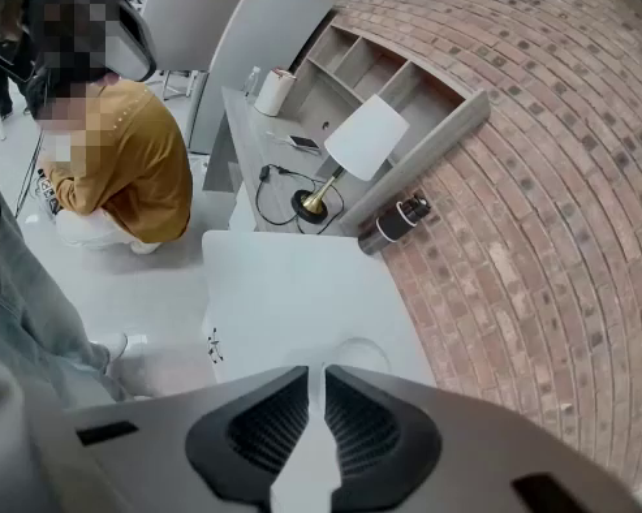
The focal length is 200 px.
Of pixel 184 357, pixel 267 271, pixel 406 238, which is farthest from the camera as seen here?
pixel 184 357

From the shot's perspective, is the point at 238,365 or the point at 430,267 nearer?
the point at 238,365

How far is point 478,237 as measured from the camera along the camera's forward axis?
48.7cm

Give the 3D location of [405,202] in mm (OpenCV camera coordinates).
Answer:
(249, -161, 552)

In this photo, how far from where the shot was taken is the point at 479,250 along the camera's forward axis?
485 millimetres

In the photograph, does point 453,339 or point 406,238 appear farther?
point 406,238

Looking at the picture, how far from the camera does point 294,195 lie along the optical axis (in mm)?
607

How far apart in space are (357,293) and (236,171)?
107.5cm

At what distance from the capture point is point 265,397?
67 millimetres

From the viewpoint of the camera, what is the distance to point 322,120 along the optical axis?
3.043ft

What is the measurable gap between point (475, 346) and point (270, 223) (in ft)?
2.328

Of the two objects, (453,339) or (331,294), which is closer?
(331,294)

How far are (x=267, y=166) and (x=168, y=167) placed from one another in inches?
14.97

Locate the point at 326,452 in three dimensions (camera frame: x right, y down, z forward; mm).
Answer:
(13, 365, 270)

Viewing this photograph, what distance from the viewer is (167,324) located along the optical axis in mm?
782

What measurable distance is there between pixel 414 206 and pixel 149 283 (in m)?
1.227

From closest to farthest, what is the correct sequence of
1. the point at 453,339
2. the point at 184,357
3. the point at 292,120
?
the point at 453,339
the point at 184,357
the point at 292,120

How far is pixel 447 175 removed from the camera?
545mm

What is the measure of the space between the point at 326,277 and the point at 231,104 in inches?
35.92

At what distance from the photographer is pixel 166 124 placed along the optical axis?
0.514m

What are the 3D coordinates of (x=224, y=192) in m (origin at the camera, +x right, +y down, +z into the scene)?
(-0.752, -0.516, 1.424)

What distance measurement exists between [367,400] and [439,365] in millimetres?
693

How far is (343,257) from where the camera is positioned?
0.588 meters
